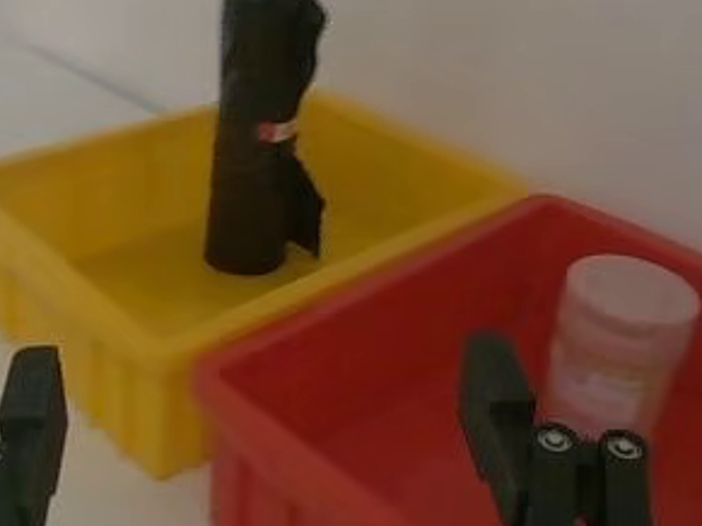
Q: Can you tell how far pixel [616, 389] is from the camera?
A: 39.3 centimetres
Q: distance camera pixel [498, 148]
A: 53.6 centimetres
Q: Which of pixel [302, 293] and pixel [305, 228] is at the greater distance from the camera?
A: pixel [305, 228]
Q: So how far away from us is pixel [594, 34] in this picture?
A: 47.8 centimetres
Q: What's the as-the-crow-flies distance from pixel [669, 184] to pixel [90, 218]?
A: 29.5 centimetres
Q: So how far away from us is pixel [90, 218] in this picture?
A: 50.1 centimetres
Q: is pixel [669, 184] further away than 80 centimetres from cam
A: no
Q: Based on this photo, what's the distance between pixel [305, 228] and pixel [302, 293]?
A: 14.2 centimetres
